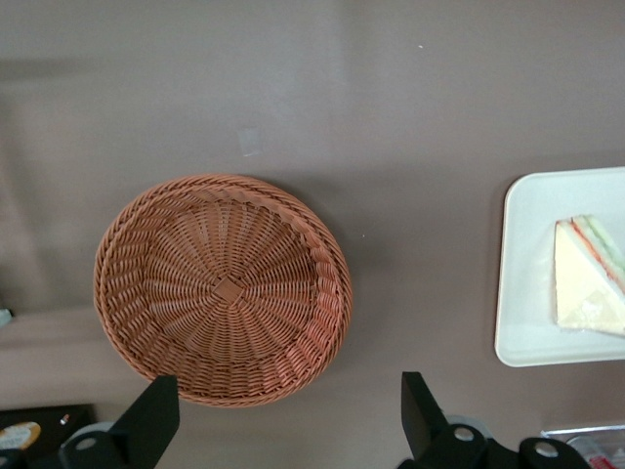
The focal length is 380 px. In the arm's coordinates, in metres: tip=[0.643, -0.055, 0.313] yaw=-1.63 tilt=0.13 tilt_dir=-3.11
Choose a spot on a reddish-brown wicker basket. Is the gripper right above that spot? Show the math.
Reddish-brown wicker basket: at (225, 287)
Where the gripper would land: (299, 218)
Gap right in the picture ≈ -0.097 m
Gap up in the picture ≈ -0.099 m
Picture right, in the arm's axes = (cos(yaw), sin(yaw)) = (cos(-1.63), sin(-1.63)) = (-0.059, -0.998)
Picture up, in the arm's axes = (-sin(yaw), cos(yaw)) = (0.998, -0.059)
Move = gap right · picture right + gap up · picture up = -0.097 · (-0.059, -0.998) + (-0.099) · (0.998, -0.059) = (-0.093, 0.103) m
Goal = tip + move = (0.643, -0.055) + (-0.093, 0.103) = (0.550, 0.048) m
Length of the move = √((-0.093)² + 0.103²) = 0.139 m
Lined up (within 0.02 m)? 0.139 ≥ 0.02, so no
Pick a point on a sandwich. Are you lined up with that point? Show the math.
Sandwich: at (585, 277)
Where the gripper would land: (299, 218)
Gap right in the picture ≈ 0.335 m
Gap up in the picture ≈ -0.080 m
Picture right, in the arm's axes = (cos(yaw), sin(yaw)) = (cos(-1.63), sin(-1.63)) = (-0.059, -0.998)
Picture up, in the arm's axes = (-sin(yaw), cos(yaw)) = (0.998, -0.059)
Move = gap right · picture right + gap up · picture up = 0.335 · (-0.059, -0.998) + (-0.080) · (0.998, -0.059) = (-0.100, -0.330) m
Goal = tip + move = (0.643, -0.055) + (-0.100, -0.330) = (0.543, -0.385) m
Length of the move = √((-0.100)² + (-0.330)²) = 0.345 m
Lined up (within 0.02 m)? 0.345 ≥ 0.02, so no
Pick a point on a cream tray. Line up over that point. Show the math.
Cream tray: at (519, 294)
Where the gripper would land: (299, 218)
Gap right in the picture ≈ 0.285 m
Gap up in the picture ≈ -0.120 m
Picture right, in the arm's axes = (cos(yaw), sin(yaw)) = (cos(-1.63), sin(-1.63)) = (-0.059, -0.998)
Picture up, in the arm's axes = (-sin(yaw), cos(yaw)) = (0.998, -0.059)
Move = gap right · picture right + gap up · picture up = 0.285 · (-0.059, -0.998) + (-0.120) · (0.998, -0.059) = (-0.137, -0.277) m
Goal = tip + move = (0.643, -0.055) + (-0.137, -0.277) = (0.506, -0.332) m
Length of the move = √((-0.137)² + (-0.277)²) = 0.309 m
Lined up to begin with (within 0.02 m)? 0.309 ≥ 0.02, so no
